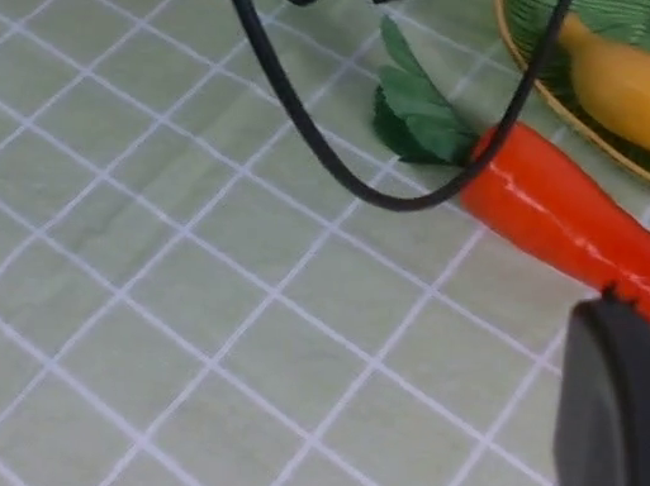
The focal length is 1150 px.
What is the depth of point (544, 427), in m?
0.420
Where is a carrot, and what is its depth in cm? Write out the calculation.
Location: (534, 198)
Edges: (558, 269), (613, 201)
Apparent size = √((613 − 558)² + (269 − 201)²) = 87 px
Real size ≈ 3.4 cm
Depth = focal length × real size / apparent size = 1150 × 3.4 / 87 = 44.9 cm
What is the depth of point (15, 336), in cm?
45.9
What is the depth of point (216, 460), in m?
0.421
